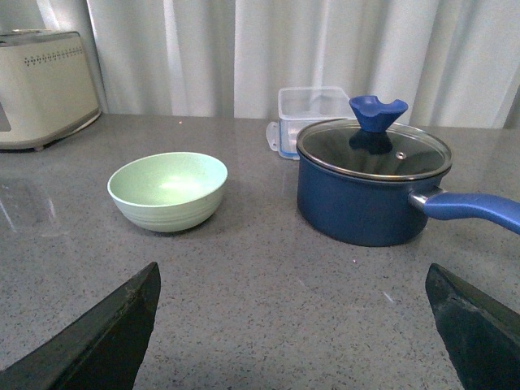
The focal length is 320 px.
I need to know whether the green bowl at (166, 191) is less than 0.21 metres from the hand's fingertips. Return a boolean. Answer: false
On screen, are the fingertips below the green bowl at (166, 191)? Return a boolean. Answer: true
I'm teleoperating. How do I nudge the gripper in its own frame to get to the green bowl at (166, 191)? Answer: left: 0.129 metres, down: 0.130 metres, forward: 0.288 metres
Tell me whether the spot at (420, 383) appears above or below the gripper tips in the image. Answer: below
